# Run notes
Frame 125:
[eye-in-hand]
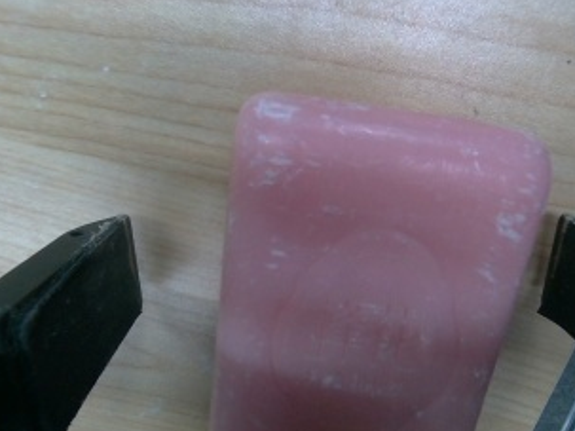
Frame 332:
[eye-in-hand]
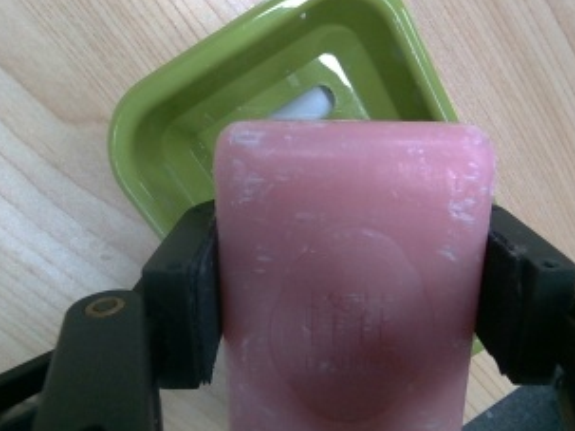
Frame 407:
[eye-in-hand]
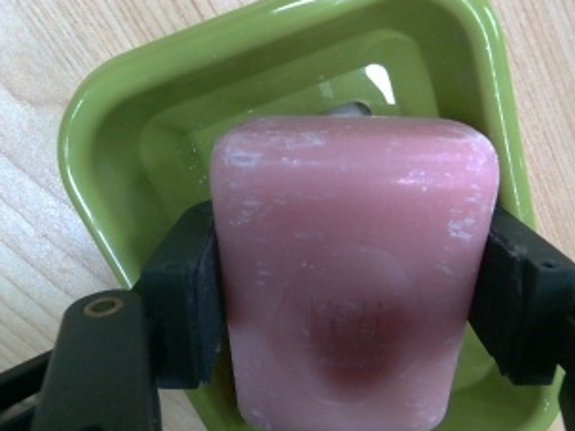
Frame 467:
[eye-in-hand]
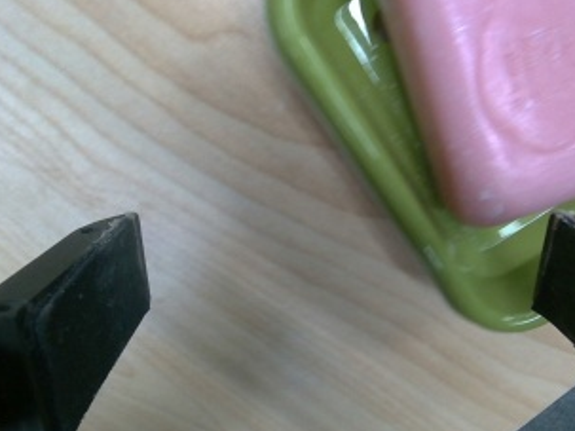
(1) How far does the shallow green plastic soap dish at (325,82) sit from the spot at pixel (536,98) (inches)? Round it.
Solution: Approximately 2 in
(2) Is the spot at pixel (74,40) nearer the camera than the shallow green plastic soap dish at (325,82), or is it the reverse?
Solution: The shallow green plastic soap dish at (325,82)
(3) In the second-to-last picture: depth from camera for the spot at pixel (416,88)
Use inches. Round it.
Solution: Approximately 4 in
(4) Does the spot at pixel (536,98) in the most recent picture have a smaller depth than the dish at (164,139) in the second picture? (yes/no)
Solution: Yes
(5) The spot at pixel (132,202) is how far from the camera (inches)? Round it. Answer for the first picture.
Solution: Approximately 4 in
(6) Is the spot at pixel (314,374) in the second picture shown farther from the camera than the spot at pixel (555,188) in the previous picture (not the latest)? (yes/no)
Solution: No
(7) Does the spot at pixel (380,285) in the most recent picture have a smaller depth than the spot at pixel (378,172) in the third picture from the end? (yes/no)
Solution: No
